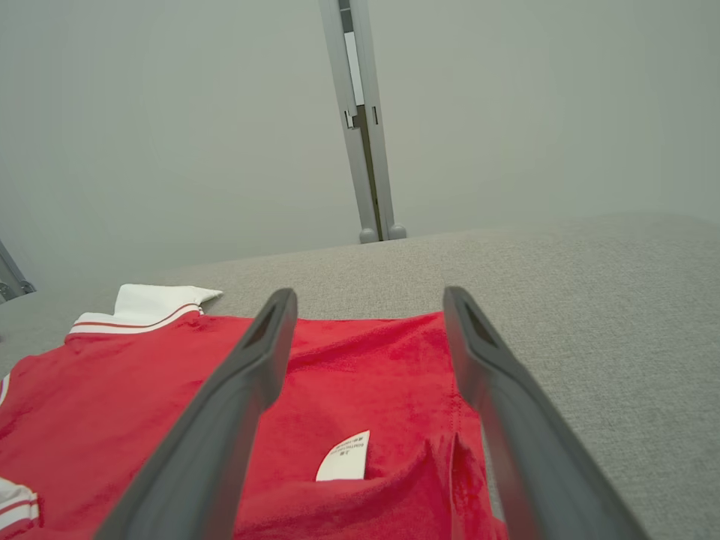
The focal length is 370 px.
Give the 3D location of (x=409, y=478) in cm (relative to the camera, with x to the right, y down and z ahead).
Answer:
(2.4, 10.3, 18.3)

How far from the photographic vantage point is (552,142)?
755 millimetres

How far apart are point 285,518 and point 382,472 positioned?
0.056 m

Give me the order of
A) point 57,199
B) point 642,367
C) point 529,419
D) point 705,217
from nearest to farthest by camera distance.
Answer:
point 529,419, point 642,367, point 705,217, point 57,199

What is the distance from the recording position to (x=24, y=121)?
807 millimetres

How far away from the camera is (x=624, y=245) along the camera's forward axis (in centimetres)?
39.0

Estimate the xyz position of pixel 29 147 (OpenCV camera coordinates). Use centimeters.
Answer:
(-77.5, -28.8, 83.4)

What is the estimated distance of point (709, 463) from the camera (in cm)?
18.8

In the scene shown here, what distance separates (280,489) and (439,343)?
5.48 inches

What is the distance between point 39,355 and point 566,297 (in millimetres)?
508

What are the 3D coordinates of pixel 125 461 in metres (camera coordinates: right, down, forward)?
(-0.157, 0.129, 0.242)

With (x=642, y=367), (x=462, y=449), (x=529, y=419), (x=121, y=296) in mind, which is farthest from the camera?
(x=121, y=296)

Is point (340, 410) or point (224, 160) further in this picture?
point (224, 160)

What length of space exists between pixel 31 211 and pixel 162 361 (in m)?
0.916

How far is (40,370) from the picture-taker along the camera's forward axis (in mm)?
337

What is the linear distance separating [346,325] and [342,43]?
2.036 ft

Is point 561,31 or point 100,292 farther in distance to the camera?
point 561,31

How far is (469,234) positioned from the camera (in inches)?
18.65

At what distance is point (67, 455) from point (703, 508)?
386 millimetres

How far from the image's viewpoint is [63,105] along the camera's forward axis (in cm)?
78.7

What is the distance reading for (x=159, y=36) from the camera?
71.7 centimetres

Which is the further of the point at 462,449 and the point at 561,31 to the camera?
the point at 561,31

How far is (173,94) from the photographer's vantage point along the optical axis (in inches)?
30.21
